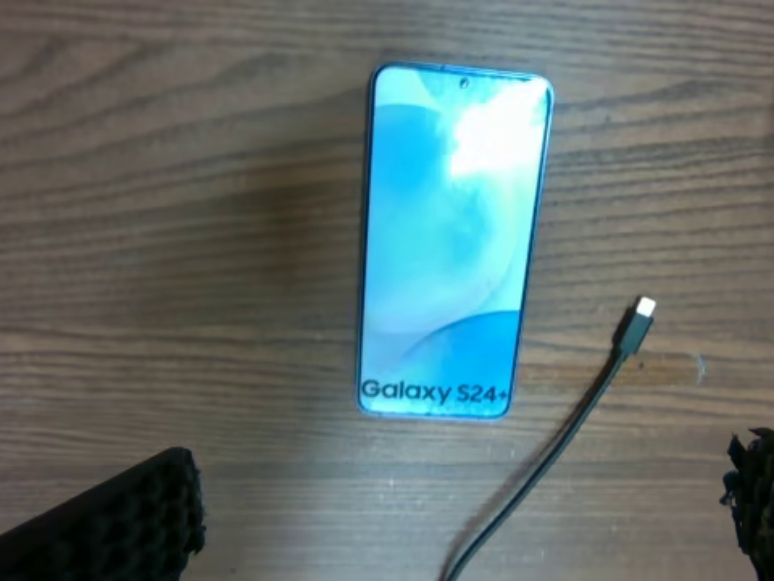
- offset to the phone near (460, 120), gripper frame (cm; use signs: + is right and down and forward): [0, -4, 16]
